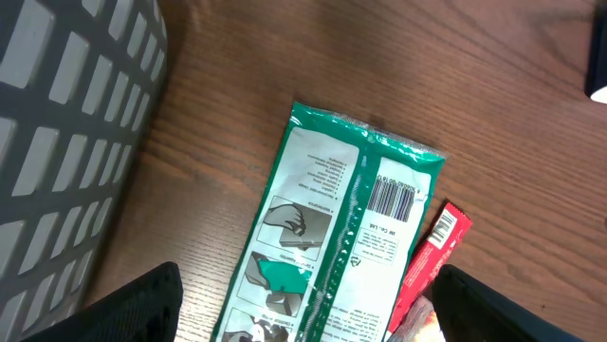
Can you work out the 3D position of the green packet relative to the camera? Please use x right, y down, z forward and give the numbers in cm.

(1.1, 8.3, 24.8)

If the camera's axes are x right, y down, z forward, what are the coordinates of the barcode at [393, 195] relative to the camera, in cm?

(7.3, 2.0, 25.8)

